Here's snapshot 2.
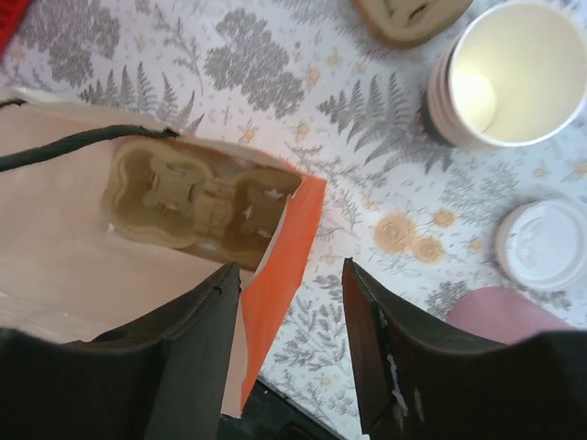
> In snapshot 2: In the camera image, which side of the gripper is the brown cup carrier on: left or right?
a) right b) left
a)
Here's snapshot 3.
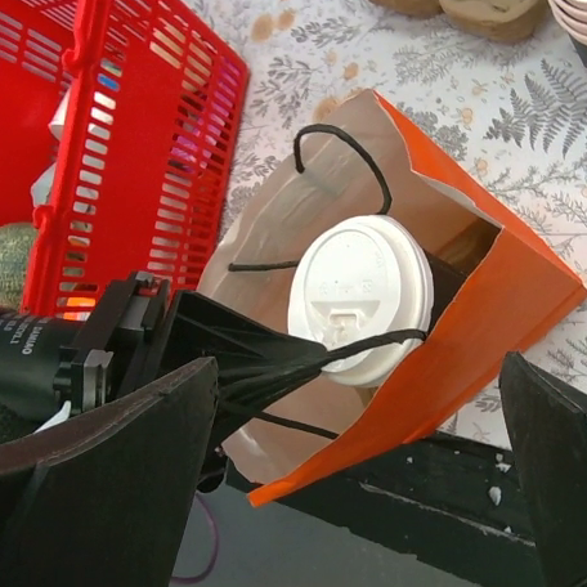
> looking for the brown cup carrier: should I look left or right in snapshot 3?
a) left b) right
b)
